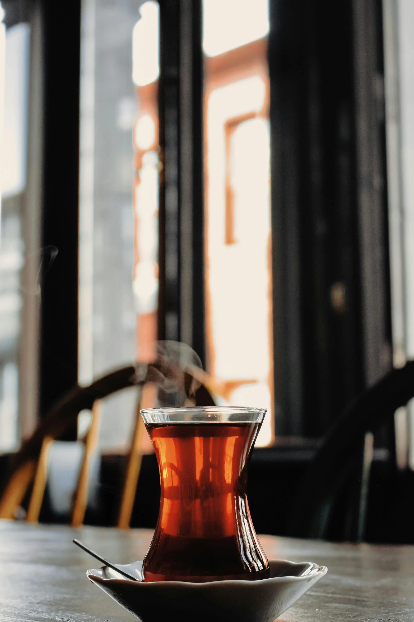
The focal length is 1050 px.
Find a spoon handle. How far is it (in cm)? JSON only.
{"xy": [104, 560], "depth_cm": 51.4}
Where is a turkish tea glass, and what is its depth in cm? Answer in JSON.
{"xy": [204, 495], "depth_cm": 51.9}
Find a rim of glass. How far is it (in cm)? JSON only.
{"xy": [204, 415], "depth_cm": 52.0}
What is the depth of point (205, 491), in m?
0.520
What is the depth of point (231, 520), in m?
0.516
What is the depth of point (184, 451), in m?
0.523
